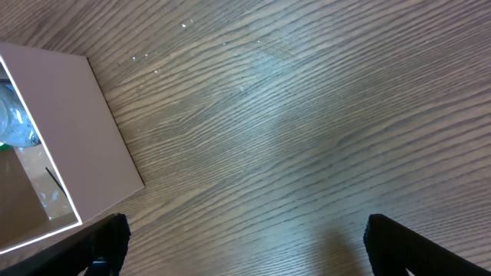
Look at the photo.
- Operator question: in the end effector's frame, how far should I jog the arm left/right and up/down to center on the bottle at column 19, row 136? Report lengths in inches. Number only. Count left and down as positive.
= [+8.3, +1.0]
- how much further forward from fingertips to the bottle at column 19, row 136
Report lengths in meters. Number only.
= 0.137
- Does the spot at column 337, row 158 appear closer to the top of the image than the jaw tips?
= yes
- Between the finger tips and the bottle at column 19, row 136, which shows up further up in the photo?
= the bottle at column 19, row 136
